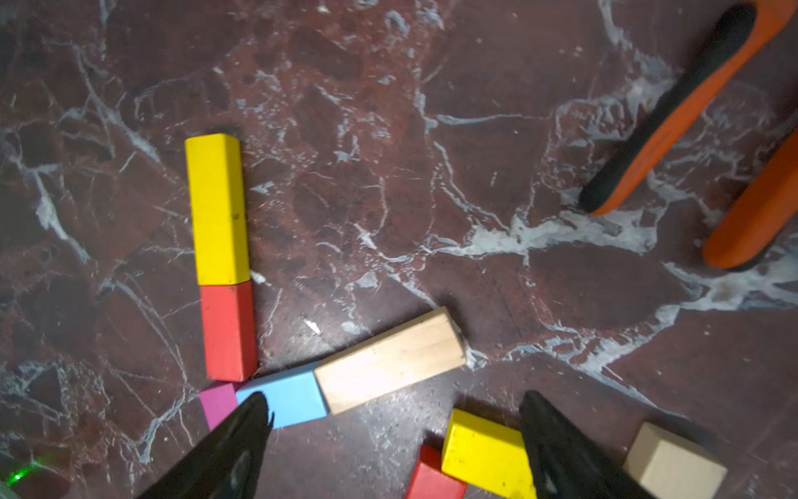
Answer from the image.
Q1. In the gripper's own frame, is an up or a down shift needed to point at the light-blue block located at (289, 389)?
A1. It's down.

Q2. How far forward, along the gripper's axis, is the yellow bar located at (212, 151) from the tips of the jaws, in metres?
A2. I'd say 0.122 meters.

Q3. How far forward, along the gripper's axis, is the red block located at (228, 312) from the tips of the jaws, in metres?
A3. I'd say 0.083 meters.

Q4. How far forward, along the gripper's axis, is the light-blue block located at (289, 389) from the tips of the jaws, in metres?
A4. I'd say 0.059 meters.

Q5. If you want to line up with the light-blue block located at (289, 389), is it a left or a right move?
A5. The light-blue block located at (289, 389)? left.

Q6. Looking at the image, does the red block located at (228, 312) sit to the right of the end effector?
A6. nope

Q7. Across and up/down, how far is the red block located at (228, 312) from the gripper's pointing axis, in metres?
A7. You'd move 0.109 meters left and 0.032 meters down.

